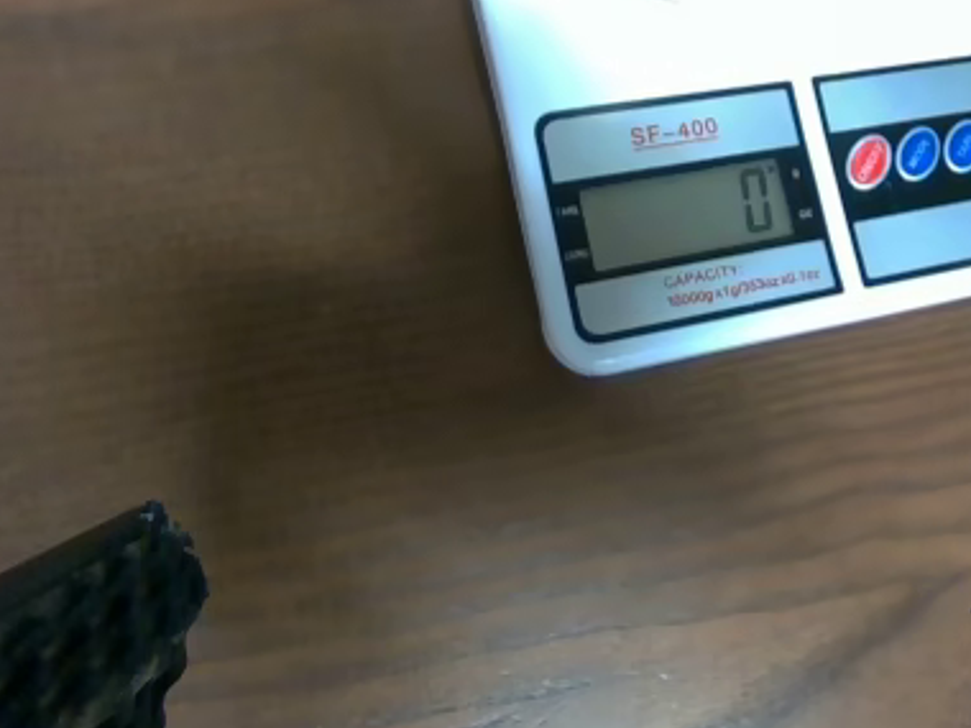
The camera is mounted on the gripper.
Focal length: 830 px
- Estimate the camera's range to the scale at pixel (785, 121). No need to be exact.
- 0.21 m from the camera.
- left or right of the gripper, the red button?
- Pretty sure it's right.
- In gripper-forward terms, how far away is the display from the tips? No need to be exact.
- About 0.12 m along the axis.
- Forward distance along the gripper's pointing direction, fingertips to the red button? No need to be exact.
- About 0.14 m.
- Gripper-to-scale alignment offset, please. No need to be exact.
- 0.05 m to the right and 0.02 m up in the tool frame.
- How far is the display laterally from where the fingertips are? No need to be exact.
- 0.03 m to the right, more or less.
